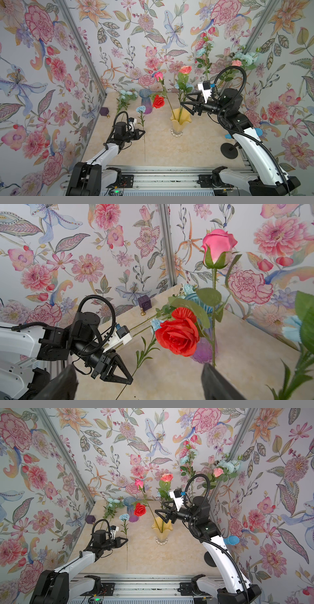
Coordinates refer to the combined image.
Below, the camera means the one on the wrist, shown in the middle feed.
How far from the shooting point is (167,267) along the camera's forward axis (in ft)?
3.206

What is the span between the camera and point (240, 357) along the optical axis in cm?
58.2

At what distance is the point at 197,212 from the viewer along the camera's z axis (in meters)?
0.647

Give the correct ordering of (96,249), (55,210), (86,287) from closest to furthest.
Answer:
(55,210) < (96,249) < (86,287)

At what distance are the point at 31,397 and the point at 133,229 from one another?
2.414 feet

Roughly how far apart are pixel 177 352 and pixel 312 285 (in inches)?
16.48

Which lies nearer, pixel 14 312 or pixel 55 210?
pixel 55 210

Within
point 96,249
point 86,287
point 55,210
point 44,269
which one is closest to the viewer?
point 55,210

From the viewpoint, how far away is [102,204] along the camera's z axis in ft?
2.080

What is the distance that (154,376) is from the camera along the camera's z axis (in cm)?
57.3

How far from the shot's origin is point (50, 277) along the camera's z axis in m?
0.636

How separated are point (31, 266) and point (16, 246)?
0.087m

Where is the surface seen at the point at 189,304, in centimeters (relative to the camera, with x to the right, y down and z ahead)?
(5.9, 0.3, 29.7)

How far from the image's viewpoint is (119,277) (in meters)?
0.830

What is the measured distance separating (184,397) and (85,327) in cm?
36.2

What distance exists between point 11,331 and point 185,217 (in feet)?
2.473

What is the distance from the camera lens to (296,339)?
224 mm

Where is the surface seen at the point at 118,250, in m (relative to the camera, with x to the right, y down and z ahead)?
(-0.205, -0.251, 0.763)

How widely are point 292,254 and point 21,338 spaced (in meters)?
0.724

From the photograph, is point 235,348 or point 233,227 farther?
point 235,348

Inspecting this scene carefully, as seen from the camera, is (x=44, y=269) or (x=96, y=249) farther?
(x=96, y=249)

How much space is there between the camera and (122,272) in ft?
2.713

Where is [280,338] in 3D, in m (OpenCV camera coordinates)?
(0.426, 0.114, 0.607)
